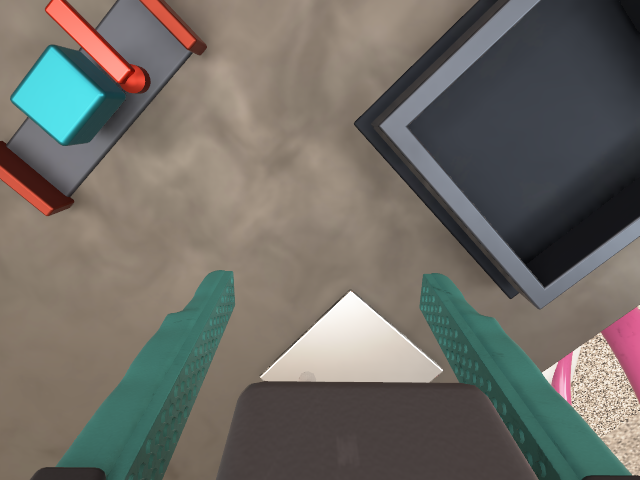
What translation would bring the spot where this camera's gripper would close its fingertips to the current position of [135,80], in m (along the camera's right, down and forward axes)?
(-0.112, -0.115, 0.058)

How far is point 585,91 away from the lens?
0.299 metres

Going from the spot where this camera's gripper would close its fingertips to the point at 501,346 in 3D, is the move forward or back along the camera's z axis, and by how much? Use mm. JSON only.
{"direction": "back", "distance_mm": 56}

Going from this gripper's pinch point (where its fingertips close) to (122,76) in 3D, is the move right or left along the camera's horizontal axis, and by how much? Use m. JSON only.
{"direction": "left", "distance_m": 0.117}

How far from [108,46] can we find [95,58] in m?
0.010

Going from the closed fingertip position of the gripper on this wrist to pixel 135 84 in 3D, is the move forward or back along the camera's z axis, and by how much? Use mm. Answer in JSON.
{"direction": "forward", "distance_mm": 59}

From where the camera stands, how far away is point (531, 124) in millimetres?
306

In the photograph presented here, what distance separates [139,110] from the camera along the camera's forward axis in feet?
0.977

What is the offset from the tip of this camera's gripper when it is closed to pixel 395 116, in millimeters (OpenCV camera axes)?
(48, -106, 94)

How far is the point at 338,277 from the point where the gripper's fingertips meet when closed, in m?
0.181

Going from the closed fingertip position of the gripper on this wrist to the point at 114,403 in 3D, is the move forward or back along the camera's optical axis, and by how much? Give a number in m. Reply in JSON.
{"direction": "back", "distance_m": 0.080}

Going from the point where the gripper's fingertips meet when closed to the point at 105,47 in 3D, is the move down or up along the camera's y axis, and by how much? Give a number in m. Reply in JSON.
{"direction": "up", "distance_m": 0.129}

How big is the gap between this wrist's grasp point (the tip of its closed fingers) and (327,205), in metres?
0.167

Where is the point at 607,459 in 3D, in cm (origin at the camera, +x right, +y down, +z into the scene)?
(5.7, 4.3, 7.6)

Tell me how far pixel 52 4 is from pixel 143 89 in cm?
5.8

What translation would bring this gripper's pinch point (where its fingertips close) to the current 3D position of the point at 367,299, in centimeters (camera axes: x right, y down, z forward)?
(4.1, 3.4, 18.8)

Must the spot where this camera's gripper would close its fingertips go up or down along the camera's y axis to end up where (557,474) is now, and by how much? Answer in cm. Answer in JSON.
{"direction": "down", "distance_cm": 2.3}

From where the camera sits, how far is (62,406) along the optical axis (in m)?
0.390

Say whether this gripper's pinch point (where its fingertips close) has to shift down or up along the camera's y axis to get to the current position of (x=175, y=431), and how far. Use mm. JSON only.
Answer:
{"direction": "down", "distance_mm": 26}
